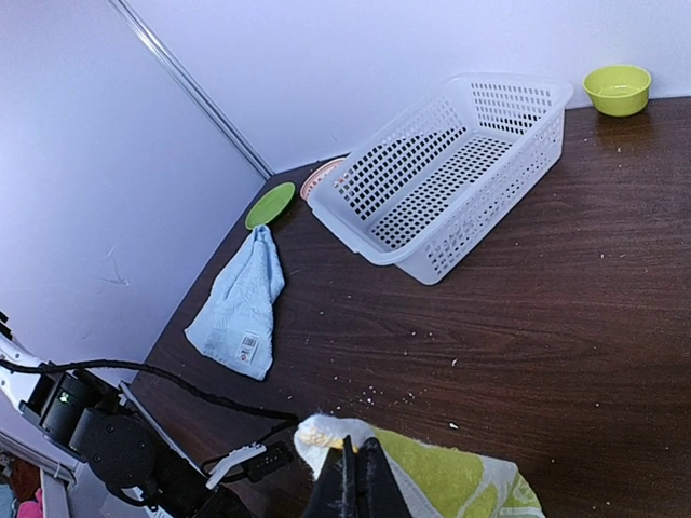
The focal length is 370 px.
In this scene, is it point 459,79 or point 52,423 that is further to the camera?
point 459,79

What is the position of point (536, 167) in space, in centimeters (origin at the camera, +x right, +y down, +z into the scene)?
(23.4, -11.2, 41.4)

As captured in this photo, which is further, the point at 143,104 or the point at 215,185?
the point at 215,185

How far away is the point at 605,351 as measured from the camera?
0.269 metres

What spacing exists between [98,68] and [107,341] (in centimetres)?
68.6

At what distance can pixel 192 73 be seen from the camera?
2.857 ft

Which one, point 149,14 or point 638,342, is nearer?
point 638,342

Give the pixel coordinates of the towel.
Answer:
(454, 479)

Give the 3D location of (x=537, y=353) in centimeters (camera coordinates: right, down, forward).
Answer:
(17.7, 9.2, 31.0)

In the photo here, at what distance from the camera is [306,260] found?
63.4cm

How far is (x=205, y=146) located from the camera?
950 millimetres

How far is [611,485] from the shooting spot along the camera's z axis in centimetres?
19.4

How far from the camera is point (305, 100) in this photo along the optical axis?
2.636 feet

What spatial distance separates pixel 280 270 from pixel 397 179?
0.848ft

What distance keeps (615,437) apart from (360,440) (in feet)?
0.873

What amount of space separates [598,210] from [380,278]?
0.300 m

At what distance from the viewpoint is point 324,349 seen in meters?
0.472

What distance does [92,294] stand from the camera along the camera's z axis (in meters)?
0.708
